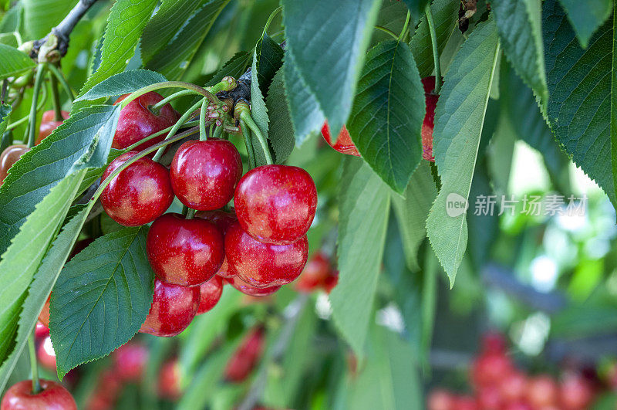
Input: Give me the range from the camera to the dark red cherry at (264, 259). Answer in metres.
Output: 0.247 metres.
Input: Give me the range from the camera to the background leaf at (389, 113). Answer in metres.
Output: 0.237 metres.
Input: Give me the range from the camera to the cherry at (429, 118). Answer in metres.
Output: 0.258 metres.
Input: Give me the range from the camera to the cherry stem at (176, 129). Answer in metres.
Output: 0.254 metres.
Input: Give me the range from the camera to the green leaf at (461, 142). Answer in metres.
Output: 0.249 metres.
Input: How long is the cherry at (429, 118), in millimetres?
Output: 26 millimetres.
